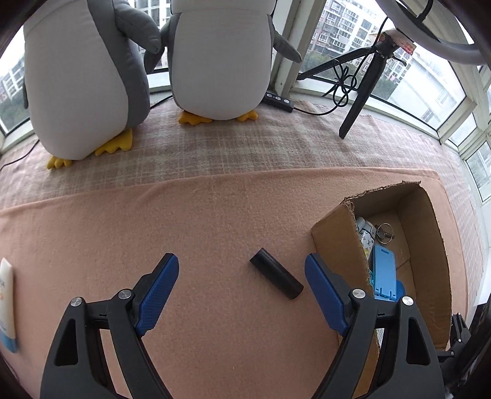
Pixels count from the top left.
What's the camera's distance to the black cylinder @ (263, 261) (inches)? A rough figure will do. I'd estimate 6 inches.
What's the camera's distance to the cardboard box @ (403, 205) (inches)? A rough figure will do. I'd estimate 8 inches.
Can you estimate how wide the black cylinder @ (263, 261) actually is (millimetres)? Probably around 16 millimetres.
